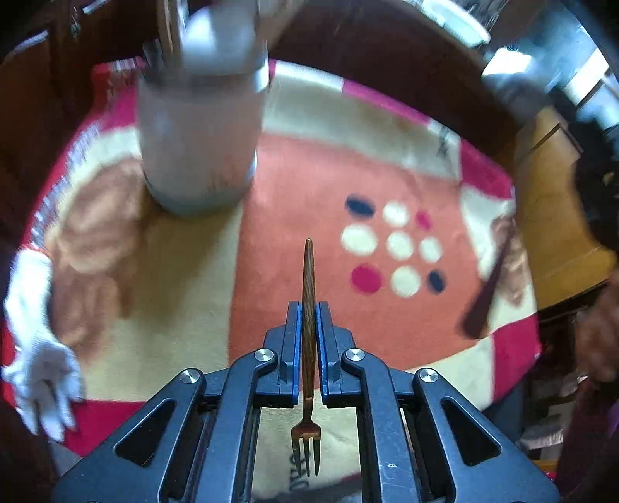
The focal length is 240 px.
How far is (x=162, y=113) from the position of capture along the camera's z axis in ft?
0.32

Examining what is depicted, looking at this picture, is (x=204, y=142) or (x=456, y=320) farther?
(x=456, y=320)

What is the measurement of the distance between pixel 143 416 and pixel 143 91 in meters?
0.15

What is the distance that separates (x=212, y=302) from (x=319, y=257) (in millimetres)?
98

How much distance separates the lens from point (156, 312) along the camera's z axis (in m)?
0.14

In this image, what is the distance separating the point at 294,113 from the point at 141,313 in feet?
0.86

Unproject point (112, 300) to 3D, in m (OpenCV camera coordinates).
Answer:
(-0.144, 0.035, 0.132)

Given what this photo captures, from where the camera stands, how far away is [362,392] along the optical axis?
0.06 meters

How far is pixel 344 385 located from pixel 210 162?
0.478ft

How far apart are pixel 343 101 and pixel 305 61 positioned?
699 millimetres

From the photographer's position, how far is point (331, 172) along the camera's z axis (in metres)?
0.26

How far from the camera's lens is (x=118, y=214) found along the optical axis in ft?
0.52

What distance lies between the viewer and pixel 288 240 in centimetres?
20.4

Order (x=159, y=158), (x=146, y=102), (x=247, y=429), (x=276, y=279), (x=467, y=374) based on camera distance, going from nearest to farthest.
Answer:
(x=247, y=429) < (x=146, y=102) < (x=159, y=158) < (x=276, y=279) < (x=467, y=374)

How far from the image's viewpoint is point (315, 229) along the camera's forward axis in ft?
0.71

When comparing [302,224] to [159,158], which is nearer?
[159,158]

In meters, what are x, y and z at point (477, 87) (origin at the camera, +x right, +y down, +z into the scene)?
(0.763, -0.738, 0.657)

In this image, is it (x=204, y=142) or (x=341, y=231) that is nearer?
(x=204, y=142)

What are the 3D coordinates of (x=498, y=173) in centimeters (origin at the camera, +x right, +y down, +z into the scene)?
(43.5, -17.9, 38.7)

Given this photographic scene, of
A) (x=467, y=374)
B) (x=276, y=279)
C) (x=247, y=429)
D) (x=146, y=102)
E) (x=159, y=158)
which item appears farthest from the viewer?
(x=467, y=374)

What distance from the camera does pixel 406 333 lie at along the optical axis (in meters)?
0.21

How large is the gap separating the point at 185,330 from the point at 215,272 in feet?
0.16

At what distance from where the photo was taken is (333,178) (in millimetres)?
253
